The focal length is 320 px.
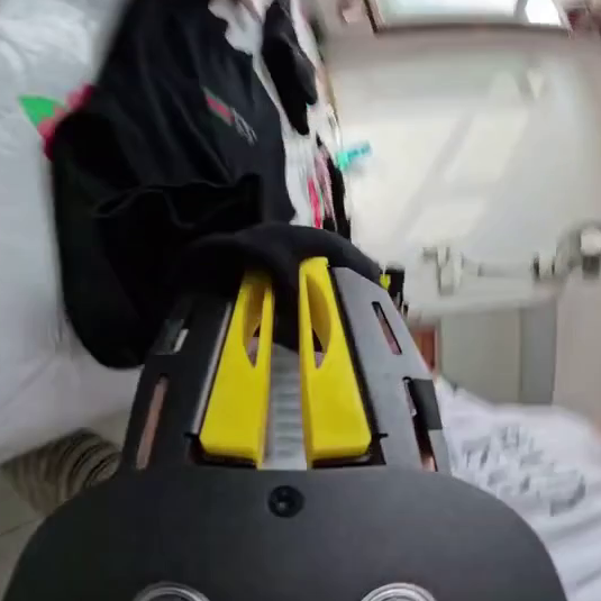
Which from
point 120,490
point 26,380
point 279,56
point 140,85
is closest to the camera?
point 120,490

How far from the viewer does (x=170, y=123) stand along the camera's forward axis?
299 mm

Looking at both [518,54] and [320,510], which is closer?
[320,510]

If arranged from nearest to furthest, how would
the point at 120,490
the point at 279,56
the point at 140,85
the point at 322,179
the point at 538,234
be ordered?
the point at 120,490, the point at 140,85, the point at 279,56, the point at 322,179, the point at 538,234

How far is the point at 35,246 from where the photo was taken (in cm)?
17.0

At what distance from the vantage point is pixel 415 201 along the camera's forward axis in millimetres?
2151

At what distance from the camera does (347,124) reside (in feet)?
7.237

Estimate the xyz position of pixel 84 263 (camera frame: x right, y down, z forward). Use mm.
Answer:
(-160, -23, 201)

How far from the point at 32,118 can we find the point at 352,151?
225.3cm

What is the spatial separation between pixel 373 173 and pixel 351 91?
71.7cm

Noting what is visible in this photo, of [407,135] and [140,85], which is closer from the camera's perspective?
[140,85]

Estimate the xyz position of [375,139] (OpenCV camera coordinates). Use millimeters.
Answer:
(584, -1206, 2160)

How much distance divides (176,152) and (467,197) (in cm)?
225.4

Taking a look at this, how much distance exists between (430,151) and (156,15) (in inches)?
89.01

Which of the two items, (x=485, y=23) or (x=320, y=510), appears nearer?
(x=320, y=510)

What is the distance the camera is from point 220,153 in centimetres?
40.7

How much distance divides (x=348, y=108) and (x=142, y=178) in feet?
7.962

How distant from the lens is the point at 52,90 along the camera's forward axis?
0.165 m

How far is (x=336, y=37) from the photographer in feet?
6.663

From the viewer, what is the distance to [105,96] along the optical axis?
0.640 feet

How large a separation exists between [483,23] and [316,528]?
3116 millimetres

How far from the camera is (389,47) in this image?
6.395ft

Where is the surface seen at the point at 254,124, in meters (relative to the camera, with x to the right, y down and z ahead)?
(-0.091, -0.344, 0.553)
